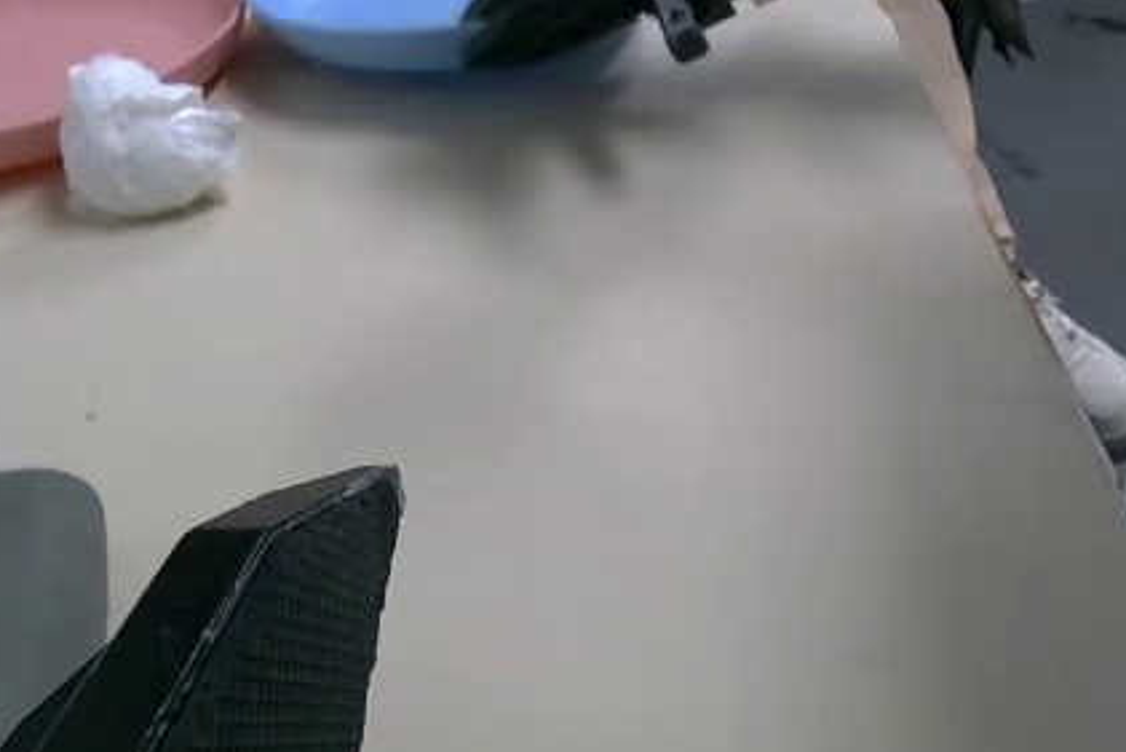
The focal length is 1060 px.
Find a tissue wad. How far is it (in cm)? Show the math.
Pixel: (148, 151)
Opposite edges: (149, 70), (149, 215)
Apparent span = 215 - 70 = 145 px
Actual span ≈ 5.1 cm
Depth = focal length · actual span / apparent span = 1060 · 5.1 / 145 = 37.3 cm
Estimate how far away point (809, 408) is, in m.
0.288
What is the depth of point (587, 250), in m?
0.348
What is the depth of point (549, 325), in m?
0.320
